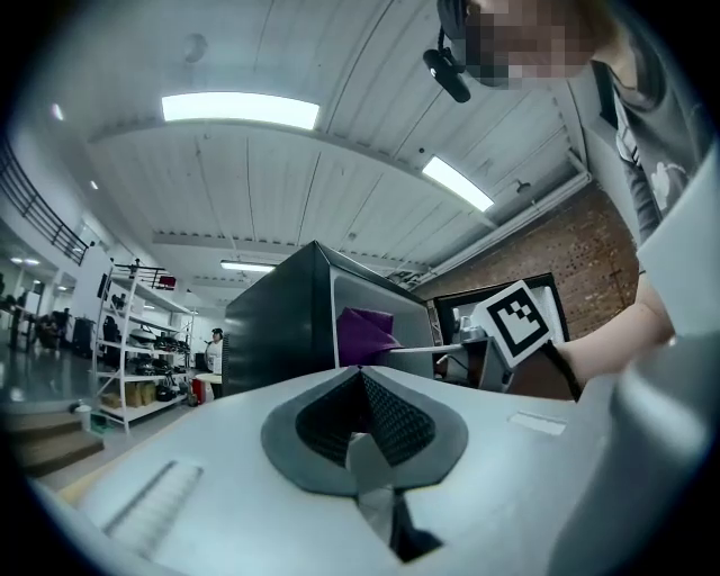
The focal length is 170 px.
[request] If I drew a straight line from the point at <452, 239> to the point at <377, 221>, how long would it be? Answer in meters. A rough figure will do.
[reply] They're about 1.65 m apart.
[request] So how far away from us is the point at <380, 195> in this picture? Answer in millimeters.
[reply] Approximately 2006 mm.
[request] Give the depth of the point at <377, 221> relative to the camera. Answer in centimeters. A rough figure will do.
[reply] 247 cm, roughly.
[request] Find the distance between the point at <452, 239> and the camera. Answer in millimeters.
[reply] 3030 mm from the camera.
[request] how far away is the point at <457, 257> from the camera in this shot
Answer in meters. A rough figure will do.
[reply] 3.02 m or so.
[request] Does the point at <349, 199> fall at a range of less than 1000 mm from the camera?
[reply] No
